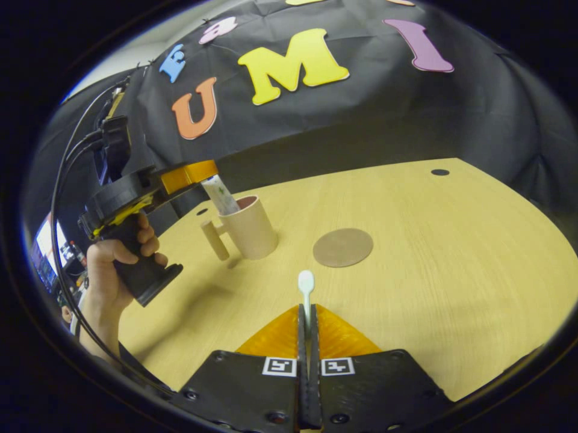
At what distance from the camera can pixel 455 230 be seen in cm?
21.5

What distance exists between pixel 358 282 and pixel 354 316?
5.2cm

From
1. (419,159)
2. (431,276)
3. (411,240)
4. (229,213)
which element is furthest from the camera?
(419,159)

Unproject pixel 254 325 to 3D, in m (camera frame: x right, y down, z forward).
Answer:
(-0.046, 0.150, 0.201)

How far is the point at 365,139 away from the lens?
21.31 inches

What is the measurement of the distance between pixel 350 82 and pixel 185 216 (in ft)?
3.034

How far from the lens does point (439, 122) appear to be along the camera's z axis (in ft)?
1.300

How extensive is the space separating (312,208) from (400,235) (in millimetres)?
226

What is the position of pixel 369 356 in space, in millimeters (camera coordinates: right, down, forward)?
(34, 73, 60)

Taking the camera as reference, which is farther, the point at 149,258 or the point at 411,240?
the point at 411,240

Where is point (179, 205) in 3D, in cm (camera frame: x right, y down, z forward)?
(-70.5, -8.1, 109.0)

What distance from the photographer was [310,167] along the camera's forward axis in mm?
663

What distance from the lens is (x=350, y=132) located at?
1.791 ft

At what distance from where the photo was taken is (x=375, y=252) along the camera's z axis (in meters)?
0.250

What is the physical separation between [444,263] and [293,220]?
0.316 m

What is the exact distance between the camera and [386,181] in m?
0.457

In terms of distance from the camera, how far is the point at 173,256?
0.480 metres

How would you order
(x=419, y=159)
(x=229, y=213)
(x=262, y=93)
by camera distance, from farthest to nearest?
(x=262, y=93), (x=419, y=159), (x=229, y=213)

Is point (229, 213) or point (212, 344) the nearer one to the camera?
point (212, 344)

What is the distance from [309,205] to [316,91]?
448 mm

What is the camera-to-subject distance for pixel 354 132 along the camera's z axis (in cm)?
54.1

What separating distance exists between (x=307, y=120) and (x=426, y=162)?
427mm

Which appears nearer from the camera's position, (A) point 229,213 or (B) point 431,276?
(B) point 431,276
